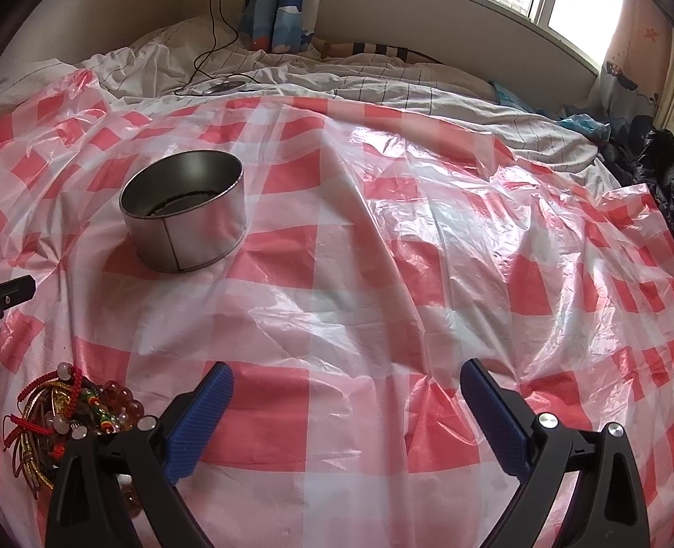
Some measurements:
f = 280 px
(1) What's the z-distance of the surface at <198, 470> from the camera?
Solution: 9.3 centimetres from the camera.
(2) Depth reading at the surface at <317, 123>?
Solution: Depth: 32.7 centimetres.
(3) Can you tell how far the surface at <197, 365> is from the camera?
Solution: It's about 13.2 centimetres away.
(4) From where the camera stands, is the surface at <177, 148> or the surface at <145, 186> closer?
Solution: The surface at <145, 186>, by the look of it.
